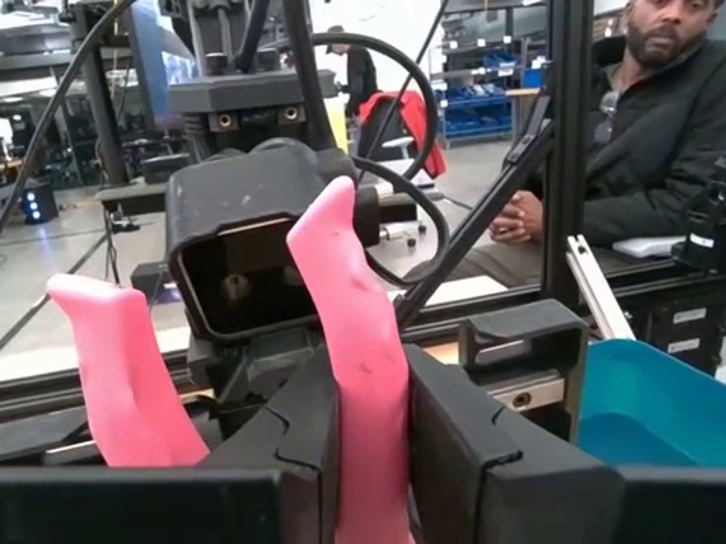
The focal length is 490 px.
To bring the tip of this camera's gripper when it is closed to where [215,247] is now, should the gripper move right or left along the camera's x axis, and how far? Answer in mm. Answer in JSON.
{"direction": "left", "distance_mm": 42}

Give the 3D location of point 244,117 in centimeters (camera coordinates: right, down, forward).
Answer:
(-4.5, -5.8, 18.1)

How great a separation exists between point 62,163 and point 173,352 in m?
5.306

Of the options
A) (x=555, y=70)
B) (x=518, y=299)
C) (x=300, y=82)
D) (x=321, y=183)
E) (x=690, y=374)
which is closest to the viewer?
(x=321, y=183)

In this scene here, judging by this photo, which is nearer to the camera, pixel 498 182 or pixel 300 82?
pixel 300 82

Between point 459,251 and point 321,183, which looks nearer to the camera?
point 321,183

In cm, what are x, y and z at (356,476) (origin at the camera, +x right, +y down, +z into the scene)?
(-0.1, 3.5, 8.3)

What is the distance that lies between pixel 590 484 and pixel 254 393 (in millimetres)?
125

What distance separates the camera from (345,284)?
8.5cm

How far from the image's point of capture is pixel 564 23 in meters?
0.505

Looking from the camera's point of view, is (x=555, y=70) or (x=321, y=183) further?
(x=555, y=70)

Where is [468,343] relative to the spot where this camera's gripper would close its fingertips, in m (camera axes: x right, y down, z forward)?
(0.033, 0.003, 0.049)

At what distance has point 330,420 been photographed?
2.80 inches

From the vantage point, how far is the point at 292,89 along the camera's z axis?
0.184 meters

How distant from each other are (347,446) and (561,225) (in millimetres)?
549

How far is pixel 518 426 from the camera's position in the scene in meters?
0.070

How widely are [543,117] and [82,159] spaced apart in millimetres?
5411

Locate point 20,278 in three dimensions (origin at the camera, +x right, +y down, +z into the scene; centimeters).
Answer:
(-272.2, 5.4, 363.7)

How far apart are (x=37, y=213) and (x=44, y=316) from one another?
247.1cm

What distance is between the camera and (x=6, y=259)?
4.182 m

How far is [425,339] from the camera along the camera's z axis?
0.566 meters

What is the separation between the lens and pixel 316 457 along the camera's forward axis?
61mm

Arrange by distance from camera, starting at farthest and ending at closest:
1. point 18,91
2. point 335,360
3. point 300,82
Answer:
point 18,91 > point 300,82 > point 335,360

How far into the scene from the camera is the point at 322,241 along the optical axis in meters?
0.088

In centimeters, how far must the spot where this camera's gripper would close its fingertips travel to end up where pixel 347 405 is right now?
2.8

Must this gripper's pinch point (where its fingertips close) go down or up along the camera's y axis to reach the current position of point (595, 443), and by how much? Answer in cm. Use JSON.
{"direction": "down", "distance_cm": 11.6}
